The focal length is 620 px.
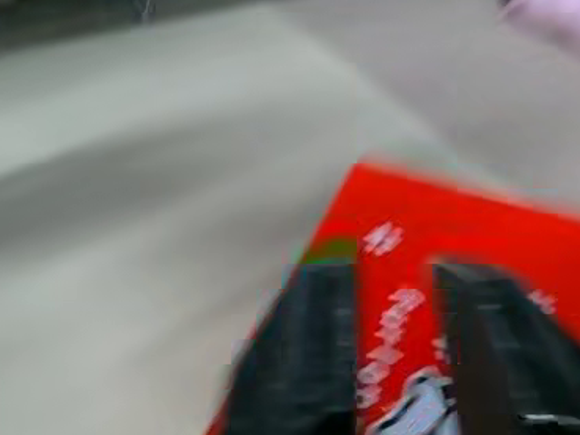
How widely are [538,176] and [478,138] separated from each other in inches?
1.89

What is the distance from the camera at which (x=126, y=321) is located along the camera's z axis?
316mm

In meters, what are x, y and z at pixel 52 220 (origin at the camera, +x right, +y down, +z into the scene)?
(-0.135, 0.002, 0.369)

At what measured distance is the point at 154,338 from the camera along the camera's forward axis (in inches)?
12.10

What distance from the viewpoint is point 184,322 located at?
12.31 inches

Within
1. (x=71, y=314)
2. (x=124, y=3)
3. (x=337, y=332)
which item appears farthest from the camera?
(x=71, y=314)

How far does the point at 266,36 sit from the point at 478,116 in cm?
18.0

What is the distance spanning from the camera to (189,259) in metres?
0.34

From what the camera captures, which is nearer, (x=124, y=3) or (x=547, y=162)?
(x=124, y=3)

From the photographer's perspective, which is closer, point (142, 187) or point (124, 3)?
point (124, 3)

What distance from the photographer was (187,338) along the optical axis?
12.03 inches

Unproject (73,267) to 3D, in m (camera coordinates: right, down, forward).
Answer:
(-0.115, 0.027, 0.343)

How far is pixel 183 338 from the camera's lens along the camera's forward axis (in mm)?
306

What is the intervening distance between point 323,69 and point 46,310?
0.25 m

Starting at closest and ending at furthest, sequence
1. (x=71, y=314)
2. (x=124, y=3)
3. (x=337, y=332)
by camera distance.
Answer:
(x=337, y=332)
(x=124, y=3)
(x=71, y=314)

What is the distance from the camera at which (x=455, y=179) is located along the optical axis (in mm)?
370

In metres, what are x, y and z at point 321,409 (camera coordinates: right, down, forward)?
(0.004, 0.021, 0.068)

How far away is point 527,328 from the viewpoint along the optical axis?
77 millimetres

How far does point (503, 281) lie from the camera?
8.8cm

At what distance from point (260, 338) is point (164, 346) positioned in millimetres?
237

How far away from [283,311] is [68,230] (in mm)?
307

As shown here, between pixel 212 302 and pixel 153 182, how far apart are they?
0.10 metres
